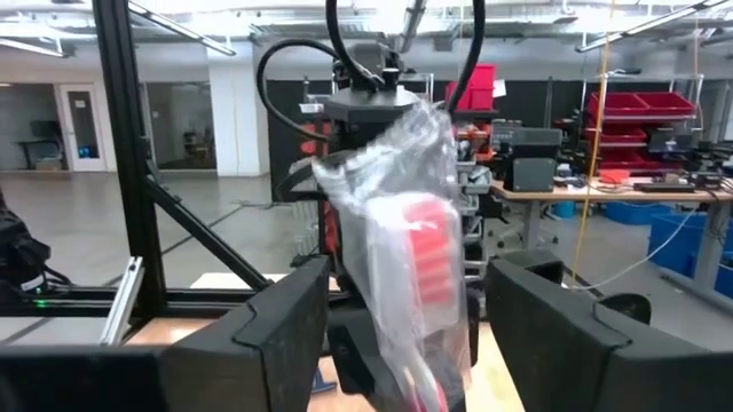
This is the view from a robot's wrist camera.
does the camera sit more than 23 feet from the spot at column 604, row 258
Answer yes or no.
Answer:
no
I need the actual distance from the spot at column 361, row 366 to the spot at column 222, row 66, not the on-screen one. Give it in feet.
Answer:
17.3
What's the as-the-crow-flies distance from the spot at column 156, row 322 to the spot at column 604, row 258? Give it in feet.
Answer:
10.7
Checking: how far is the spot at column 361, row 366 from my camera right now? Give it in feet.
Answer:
0.6
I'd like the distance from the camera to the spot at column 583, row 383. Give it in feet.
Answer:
0.2
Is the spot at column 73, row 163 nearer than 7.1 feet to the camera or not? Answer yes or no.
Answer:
no
